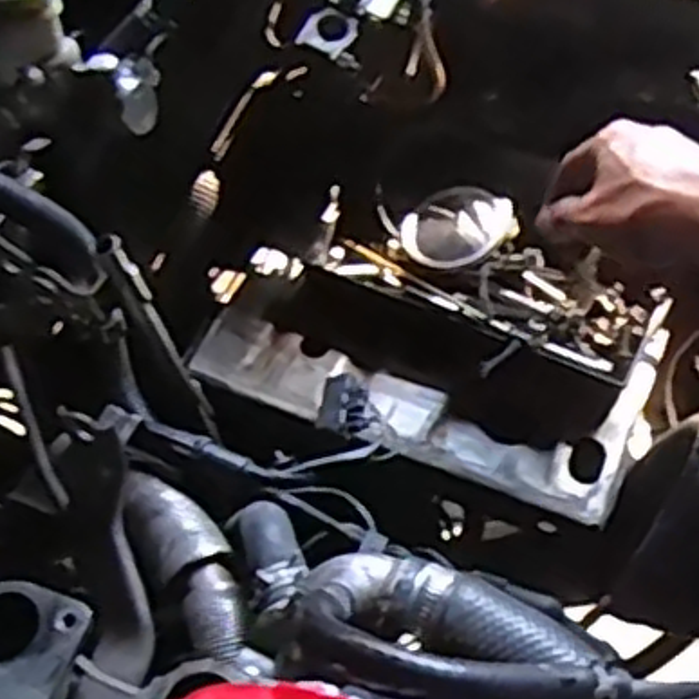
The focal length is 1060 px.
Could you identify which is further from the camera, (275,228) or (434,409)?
(275,228)

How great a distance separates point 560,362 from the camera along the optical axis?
657 mm

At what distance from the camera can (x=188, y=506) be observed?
55.3cm

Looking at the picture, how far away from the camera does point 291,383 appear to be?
67.7cm

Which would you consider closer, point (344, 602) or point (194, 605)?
point (344, 602)

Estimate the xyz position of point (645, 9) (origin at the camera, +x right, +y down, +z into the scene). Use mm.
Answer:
(178, -204, 647)

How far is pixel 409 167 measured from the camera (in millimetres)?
719

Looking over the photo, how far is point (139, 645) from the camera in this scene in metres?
0.52

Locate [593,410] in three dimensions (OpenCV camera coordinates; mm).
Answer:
(150, 38, 655)

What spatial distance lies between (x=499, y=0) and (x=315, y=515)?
1.145ft

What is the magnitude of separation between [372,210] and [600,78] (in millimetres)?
169

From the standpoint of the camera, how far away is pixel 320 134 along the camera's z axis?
72.2cm

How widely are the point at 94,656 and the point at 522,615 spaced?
218mm

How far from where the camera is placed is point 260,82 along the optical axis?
28.20 inches

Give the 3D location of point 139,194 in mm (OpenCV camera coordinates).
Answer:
(-146, -108, 745)

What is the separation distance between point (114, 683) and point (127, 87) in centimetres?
32.6

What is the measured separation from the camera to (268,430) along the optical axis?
0.67m

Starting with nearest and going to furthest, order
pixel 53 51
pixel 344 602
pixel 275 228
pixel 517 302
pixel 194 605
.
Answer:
pixel 344 602 → pixel 194 605 → pixel 53 51 → pixel 517 302 → pixel 275 228

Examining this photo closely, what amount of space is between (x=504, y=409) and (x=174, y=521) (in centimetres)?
22.7

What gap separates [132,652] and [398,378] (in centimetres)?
24.8

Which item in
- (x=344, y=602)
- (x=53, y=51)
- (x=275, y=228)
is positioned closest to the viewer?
(x=344, y=602)

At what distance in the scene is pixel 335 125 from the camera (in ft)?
2.36

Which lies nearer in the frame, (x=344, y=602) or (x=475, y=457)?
(x=344, y=602)
